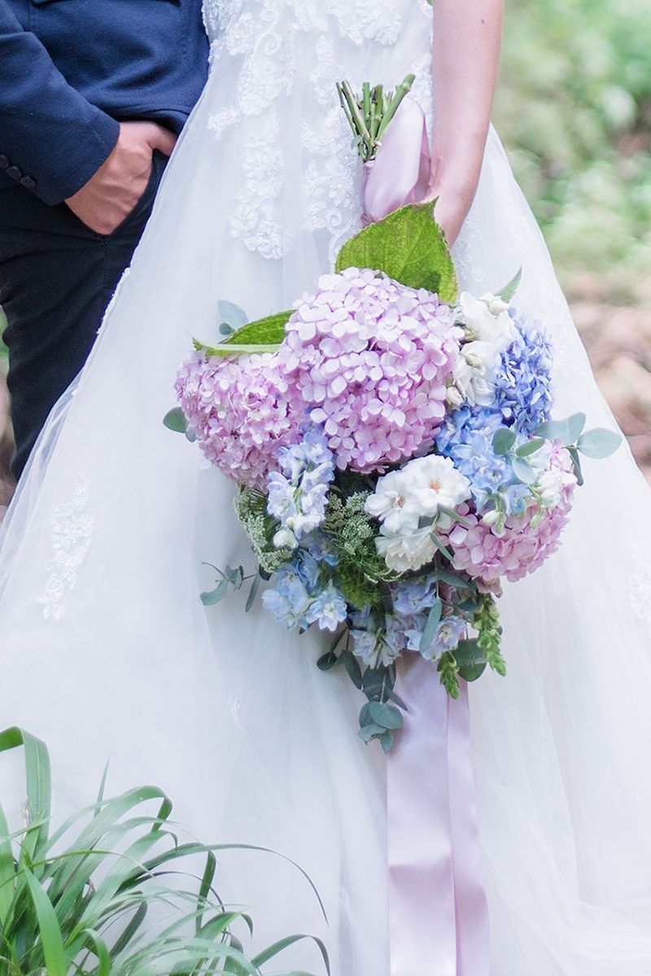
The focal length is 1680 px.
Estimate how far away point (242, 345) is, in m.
1.47
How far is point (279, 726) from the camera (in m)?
1.53
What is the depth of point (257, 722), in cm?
152.7
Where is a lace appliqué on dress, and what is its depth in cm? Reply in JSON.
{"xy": [67, 550], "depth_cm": 157.4}
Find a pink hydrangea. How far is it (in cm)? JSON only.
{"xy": [371, 365], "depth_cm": 138.5}
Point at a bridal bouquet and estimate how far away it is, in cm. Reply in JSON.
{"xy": [388, 457], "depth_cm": 141.6}
